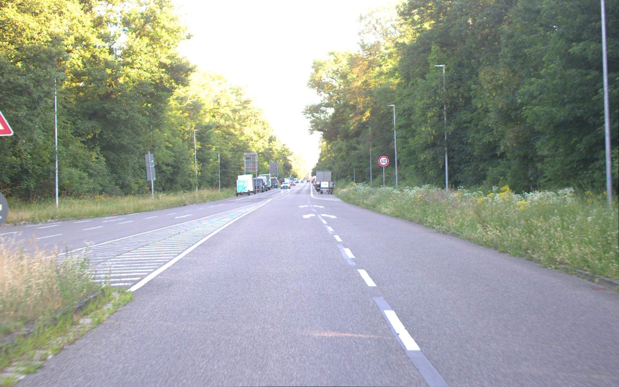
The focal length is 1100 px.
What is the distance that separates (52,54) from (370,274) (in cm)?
4133

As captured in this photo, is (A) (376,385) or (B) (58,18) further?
(B) (58,18)

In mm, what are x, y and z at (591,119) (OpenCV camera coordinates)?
(9819, -2396, 38242)

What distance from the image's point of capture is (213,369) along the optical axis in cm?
899

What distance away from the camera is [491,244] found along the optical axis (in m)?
26.2

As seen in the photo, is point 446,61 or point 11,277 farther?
point 446,61

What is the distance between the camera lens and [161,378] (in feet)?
28.3

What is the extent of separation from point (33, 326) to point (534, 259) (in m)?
12.8

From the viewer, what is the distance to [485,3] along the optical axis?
6623cm

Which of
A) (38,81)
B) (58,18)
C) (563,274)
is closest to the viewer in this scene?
(563,274)

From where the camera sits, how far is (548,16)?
4252cm

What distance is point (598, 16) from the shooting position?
35.6 m

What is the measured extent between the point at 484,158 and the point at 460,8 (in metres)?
12.2

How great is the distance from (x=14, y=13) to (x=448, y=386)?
165 ft

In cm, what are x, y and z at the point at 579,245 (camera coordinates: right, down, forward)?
(479, 97, 1947)

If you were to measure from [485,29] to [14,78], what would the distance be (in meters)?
32.7

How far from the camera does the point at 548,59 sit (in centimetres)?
4288

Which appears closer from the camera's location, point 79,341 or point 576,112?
point 79,341

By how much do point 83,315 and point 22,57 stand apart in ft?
155

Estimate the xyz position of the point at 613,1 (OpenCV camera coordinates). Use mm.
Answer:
(9414, -5757, 33961)

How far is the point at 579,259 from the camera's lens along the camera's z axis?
737 inches

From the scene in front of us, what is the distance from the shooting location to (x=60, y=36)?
5771 centimetres

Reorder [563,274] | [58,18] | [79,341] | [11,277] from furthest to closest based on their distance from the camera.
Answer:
[58,18] > [563,274] > [11,277] > [79,341]
